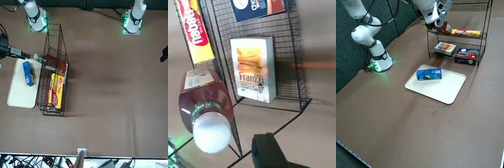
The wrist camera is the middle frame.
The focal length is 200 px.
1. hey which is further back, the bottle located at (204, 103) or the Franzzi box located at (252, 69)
That would be the Franzzi box.
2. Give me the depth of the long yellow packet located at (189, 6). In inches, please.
That's 12.2in.
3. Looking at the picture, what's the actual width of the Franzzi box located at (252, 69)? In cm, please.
Approximately 10.5cm.
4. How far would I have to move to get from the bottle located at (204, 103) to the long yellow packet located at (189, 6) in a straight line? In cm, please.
~15.5cm
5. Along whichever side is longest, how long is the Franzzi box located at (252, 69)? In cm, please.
16.1cm end to end.
